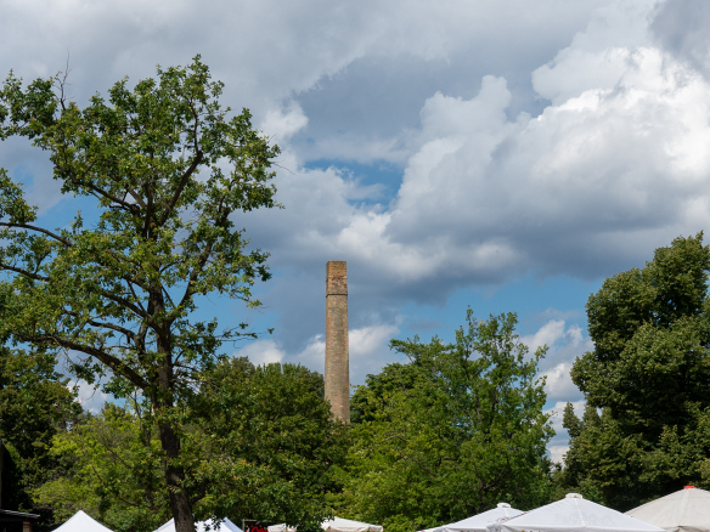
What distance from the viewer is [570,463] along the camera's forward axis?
54309mm

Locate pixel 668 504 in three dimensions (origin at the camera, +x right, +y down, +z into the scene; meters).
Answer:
(5.66, 4.33, 24.98)

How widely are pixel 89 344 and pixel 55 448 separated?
20021 millimetres

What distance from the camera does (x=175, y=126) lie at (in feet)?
101

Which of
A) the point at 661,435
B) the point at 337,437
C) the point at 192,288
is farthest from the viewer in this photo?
the point at 337,437

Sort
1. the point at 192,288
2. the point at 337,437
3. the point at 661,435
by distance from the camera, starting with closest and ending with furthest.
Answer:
the point at 192,288 < the point at 661,435 < the point at 337,437

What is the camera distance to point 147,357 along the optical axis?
99.7ft

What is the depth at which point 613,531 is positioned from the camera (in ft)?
75.7

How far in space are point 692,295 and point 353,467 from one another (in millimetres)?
15864

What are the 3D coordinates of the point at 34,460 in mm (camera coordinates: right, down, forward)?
(-17942, 10946, 77945)

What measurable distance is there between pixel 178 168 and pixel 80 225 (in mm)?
2516

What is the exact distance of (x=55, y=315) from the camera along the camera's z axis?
2852 cm

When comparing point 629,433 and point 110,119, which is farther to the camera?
point 629,433

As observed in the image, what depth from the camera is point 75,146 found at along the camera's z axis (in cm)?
3019

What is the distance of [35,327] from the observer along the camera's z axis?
94.0 ft

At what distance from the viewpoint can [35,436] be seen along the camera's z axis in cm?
7772

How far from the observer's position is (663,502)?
2546 centimetres

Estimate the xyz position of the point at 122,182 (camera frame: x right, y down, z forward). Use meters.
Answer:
(-5.08, -1.81, 30.51)

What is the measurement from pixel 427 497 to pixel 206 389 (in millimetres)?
20934

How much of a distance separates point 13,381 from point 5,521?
4850cm

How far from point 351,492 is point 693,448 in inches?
544

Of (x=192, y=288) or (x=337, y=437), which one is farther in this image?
(x=337, y=437)
